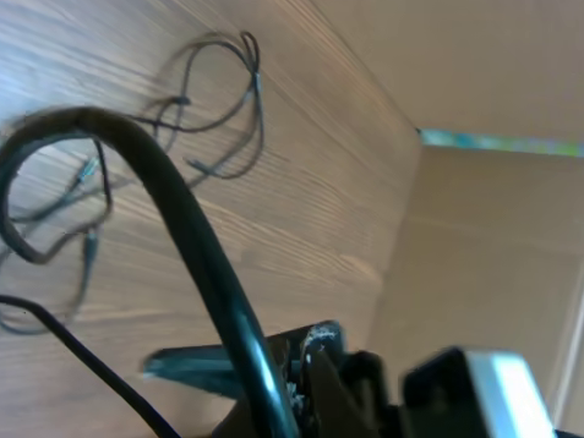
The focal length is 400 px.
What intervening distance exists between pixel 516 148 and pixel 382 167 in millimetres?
330

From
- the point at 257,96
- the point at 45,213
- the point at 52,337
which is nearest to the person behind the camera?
the point at 45,213

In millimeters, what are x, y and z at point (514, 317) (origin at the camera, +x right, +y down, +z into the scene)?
(492, 217, 860)

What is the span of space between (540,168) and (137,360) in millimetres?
925

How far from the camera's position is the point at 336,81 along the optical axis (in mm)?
752

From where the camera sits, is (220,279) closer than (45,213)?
Yes

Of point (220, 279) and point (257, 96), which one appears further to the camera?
point (257, 96)

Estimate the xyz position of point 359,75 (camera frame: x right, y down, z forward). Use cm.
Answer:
(13.7, -29.2, 80.4)

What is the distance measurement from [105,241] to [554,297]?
34.13 inches

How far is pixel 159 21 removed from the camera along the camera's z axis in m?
0.47

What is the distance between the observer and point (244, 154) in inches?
24.10

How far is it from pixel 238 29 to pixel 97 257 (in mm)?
358

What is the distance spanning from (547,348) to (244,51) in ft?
2.71

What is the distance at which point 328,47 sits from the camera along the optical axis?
0.72 meters

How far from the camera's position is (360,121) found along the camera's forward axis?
0.84 m

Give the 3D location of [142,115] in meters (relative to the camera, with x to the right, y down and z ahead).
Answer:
(-0.179, -0.124, 0.480)

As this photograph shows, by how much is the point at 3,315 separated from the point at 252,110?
0.41m

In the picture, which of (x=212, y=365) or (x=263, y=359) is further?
(x=212, y=365)

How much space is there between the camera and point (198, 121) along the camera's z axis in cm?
54.1

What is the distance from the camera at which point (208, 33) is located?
52.7 cm

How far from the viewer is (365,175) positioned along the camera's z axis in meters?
0.89

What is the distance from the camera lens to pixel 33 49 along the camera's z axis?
1.267ft

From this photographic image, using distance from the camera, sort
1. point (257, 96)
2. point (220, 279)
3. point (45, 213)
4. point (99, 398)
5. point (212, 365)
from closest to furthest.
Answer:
point (220, 279) → point (212, 365) → point (45, 213) → point (99, 398) → point (257, 96)
